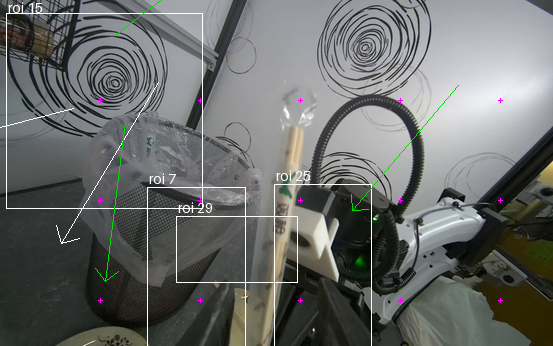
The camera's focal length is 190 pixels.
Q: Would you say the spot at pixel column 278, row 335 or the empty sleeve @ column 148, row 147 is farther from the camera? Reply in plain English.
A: Of the spot at pixel column 278, row 335 and the empty sleeve @ column 148, row 147, the more distant from the viewpoint is the empty sleeve @ column 148, row 147.
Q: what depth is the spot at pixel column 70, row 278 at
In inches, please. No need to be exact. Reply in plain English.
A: The spot at pixel column 70, row 278 has a depth from the camera of 13 inches.
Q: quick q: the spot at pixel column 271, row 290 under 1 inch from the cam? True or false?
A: False
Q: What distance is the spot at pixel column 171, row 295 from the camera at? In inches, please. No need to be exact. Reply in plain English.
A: From where the picture was taken, the spot at pixel column 171, row 295 is about 12 inches away.
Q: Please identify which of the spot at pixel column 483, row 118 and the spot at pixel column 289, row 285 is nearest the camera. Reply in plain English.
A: Between the spot at pixel column 483, row 118 and the spot at pixel column 289, row 285, the one that comes first in depth is the spot at pixel column 289, row 285.
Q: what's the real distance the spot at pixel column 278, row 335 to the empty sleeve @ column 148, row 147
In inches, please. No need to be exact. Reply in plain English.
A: The empty sleeve @ column 148, row 147 lies at a distance from the spot at pixel column 278, row 335 of about 13 inches.
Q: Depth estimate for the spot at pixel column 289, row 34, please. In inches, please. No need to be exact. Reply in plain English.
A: The camera is separated from the spot at pixel column 289, row 34 by 26 inches.
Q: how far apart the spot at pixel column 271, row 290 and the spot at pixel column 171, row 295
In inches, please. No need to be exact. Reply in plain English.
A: distance from the spot at pixel column 271, row 290 to the spot at pixel column 171, row 295 is roughly 13 inches
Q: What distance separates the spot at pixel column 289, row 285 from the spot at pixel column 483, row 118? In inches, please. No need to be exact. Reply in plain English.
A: The straight-line distance between the spot at pixel column 289, row 285 and the spot at pixel column 483, row 118 is 31 inches.
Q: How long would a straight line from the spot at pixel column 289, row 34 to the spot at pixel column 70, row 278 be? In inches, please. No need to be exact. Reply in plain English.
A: Taking depth into account, the spot at pixel column 289, row 34 and the spot at pixel column 70, row 278 are 32 inches apart.
